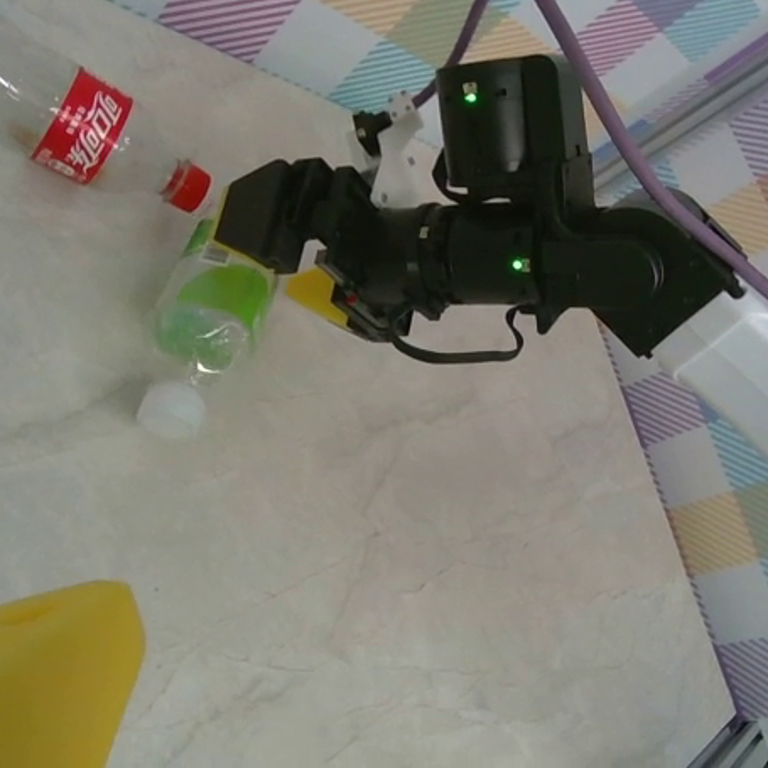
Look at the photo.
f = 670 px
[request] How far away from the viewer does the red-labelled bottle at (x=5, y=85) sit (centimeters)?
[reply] Maybe 34.8 centimeters.
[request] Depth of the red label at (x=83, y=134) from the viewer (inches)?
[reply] About 14.6 inches.
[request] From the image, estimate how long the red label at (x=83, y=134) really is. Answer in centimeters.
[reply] Around 5.8 centimeters long.
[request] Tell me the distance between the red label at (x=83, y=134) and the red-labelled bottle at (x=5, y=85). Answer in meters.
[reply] It's about 0.041 meters.
